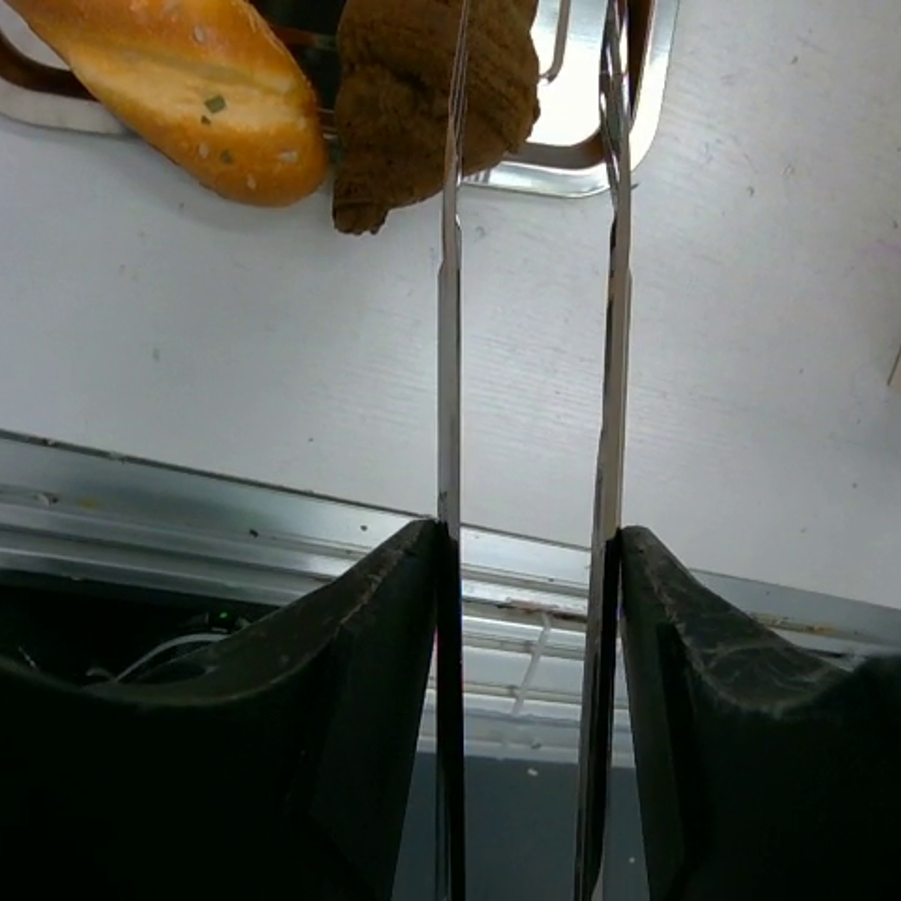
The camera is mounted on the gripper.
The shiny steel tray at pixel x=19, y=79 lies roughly 24.6 centimetres from the fingertips.
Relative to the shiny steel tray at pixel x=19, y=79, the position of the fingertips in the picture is lower.
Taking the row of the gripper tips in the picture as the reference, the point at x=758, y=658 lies below it.
